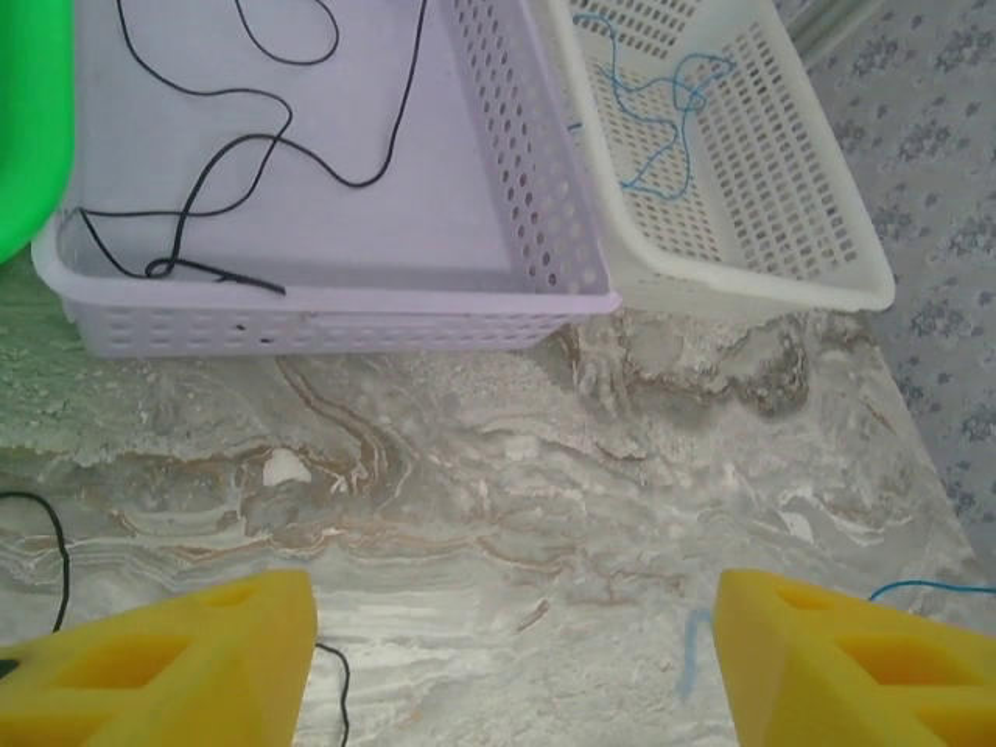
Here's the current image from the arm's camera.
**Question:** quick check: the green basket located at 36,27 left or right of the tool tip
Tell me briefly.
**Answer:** The green basket located at 36,27? left.

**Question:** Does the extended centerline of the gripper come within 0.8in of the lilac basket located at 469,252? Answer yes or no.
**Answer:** No

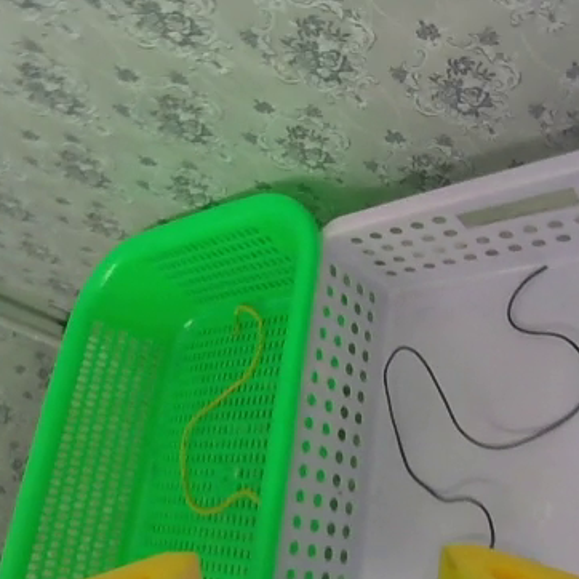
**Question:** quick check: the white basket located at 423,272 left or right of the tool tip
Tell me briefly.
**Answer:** The white basket located at 423,272? right.

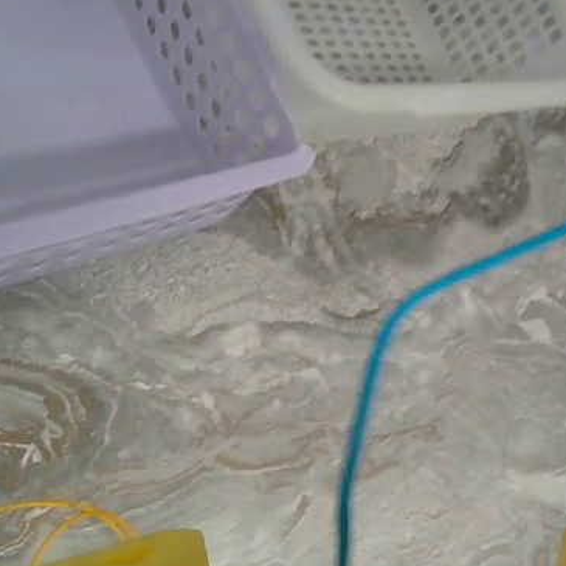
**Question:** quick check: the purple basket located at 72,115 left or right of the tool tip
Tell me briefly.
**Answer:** The purple basket located at 72,115? left.

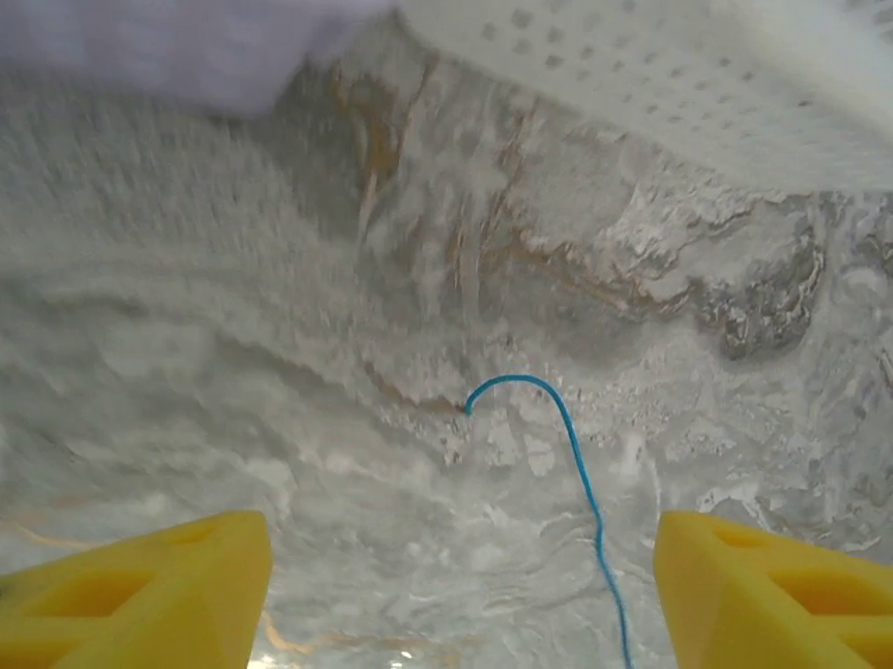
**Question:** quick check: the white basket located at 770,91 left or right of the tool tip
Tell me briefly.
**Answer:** The white basket located at 770,91? right.

